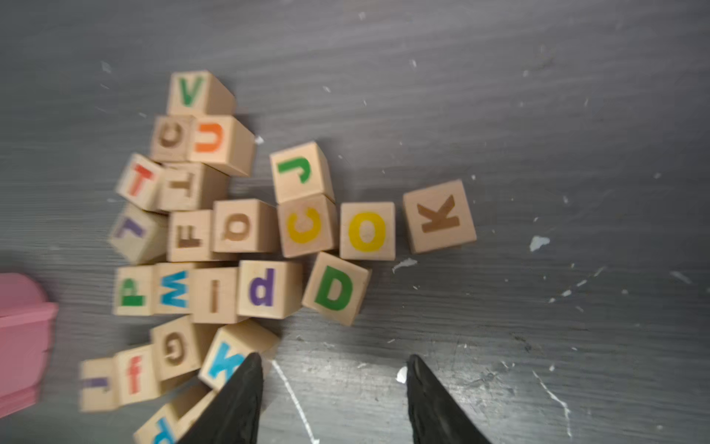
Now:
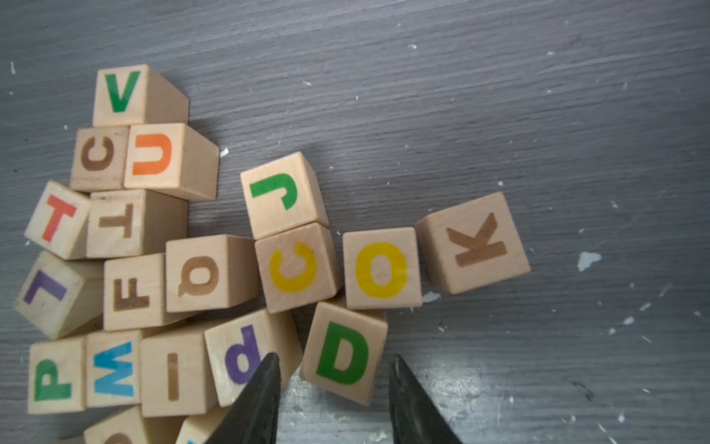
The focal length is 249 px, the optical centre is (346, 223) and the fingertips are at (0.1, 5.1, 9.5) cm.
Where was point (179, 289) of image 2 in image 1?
[222, 235]
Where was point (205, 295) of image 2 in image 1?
[240, 241]
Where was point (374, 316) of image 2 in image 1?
[359, 265]
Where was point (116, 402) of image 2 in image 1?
[174, 311]
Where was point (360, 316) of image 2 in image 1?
[349, 264]
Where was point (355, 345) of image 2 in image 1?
[343, 283]
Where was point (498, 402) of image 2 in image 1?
[455, 347]
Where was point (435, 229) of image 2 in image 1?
[408, 204]
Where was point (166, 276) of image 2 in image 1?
[213, 226]
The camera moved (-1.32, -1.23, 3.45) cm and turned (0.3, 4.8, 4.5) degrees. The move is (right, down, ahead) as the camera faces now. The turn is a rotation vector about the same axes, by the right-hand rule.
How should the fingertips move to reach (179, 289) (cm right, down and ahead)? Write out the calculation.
Same point in image 1: (222, 235)
Lens distortion: small, but non-square pixels can throw off triangulation
Depth ≈ 10.6 cm
Right of the camera ≈ -7.1 cm
Down from the camera ≈ 2.6 cm
Offset = (right, down, depth) - fingertips = (-7.1, 2.6, 10.6) - (0.1, 5.1, 9.5) = (-7.2, -2.5, 1.1) cm
Would closing now pinch that exact spot? no
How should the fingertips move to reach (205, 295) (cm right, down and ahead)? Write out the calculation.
Same point in image 1: (240, 241)
Lens distortion: small
Corrected for the turn = (240, 241) rotated by (-0.3, -4.8, -4.5) degrees = (216, 253)
Disparity in y = 253 - 295 = -42 px
Pixels from centre = 253 - 223 = 30 px
Depth = (focal length × move down - pixels from centre × move ahead) / disparity = (249 × (-1.23) - 30 × 3.45) / (-42) = (-306.27 - 103.5) / (-42) = -409.77 / (-42) = 9.8 cm
Right of the camera ≈ -5.5 cm
Down from the camera ≈ 2.6 cm
Offset = (right, down, depth) - fingertips = (-5.5, 2.6, 9.8) - (0.1, 5.1, 9.5) = (-5.6, -2.5, 0.3) cm
Would closing now pinch that exact spot? no
